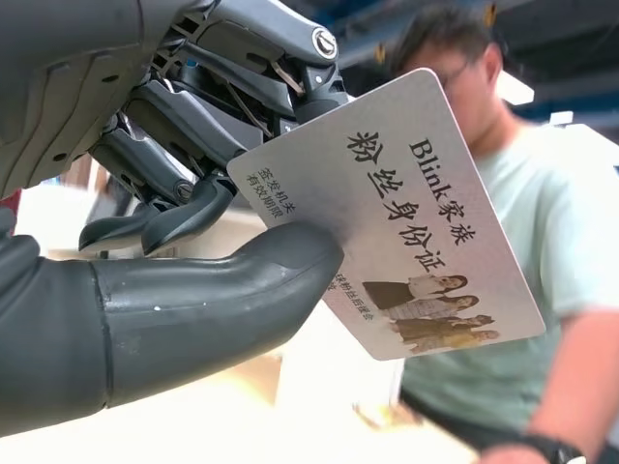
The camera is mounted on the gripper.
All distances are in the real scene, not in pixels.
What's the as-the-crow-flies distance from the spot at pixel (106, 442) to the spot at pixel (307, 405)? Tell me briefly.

approx 9.0 in

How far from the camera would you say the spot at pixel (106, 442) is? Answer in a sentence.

It's about 14.2 in away.

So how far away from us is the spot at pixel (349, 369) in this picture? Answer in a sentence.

The camera is 21.1 in from the spot at pixel (349, 369).

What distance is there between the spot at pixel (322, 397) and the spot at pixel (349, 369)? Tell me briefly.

Looks like 1.9 in.

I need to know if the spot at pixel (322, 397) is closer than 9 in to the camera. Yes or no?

No

